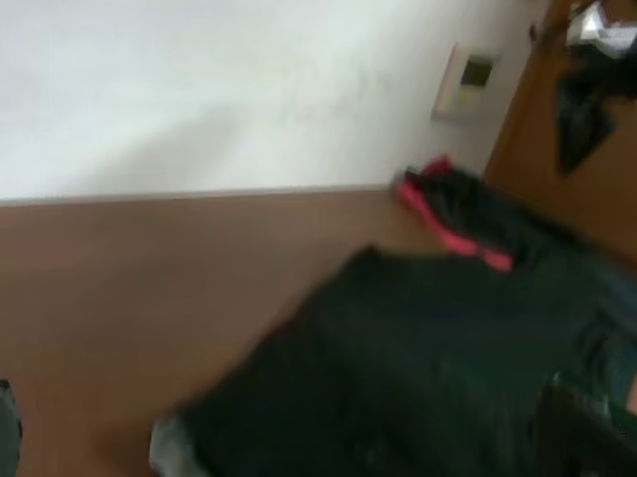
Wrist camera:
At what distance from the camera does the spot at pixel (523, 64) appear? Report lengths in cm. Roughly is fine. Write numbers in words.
One hundred four centimetres
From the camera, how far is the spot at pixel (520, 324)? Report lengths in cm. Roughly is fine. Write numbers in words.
Sixty-two centimetres
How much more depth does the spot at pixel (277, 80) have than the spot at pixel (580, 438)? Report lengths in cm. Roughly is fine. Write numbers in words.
Sixty-three centimetres
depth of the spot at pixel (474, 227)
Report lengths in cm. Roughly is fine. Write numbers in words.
Eighty-four centimetres
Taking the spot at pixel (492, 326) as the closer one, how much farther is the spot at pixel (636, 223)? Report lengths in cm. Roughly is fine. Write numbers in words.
Thirty-five centimetres
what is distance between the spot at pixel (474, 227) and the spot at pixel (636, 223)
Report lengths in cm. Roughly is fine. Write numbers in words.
Thirty-two centimetres
